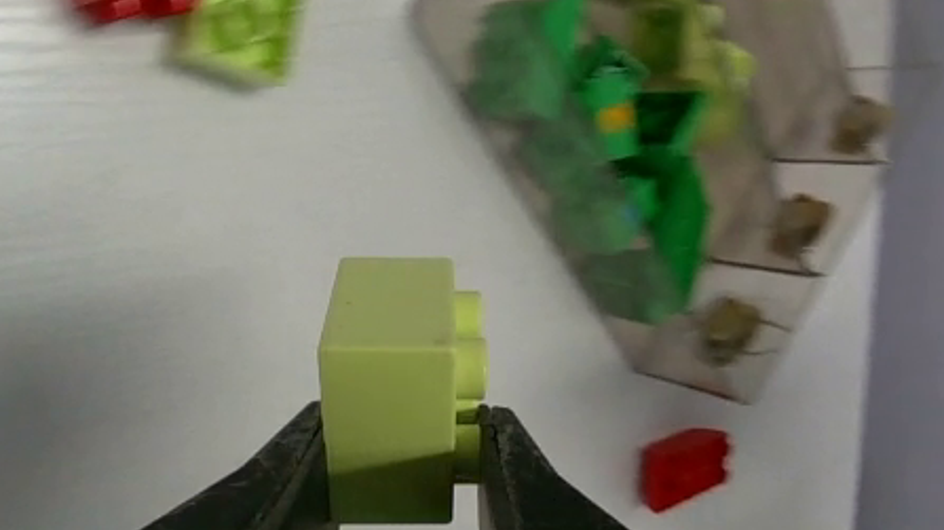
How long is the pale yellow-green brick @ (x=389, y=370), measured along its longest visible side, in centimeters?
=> About 4.3 cm.
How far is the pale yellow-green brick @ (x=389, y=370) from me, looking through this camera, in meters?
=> About 0.121 m.
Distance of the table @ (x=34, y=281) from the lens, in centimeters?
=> About 24.1 cm.
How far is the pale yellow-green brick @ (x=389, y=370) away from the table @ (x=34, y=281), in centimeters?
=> About 16.5 cm.
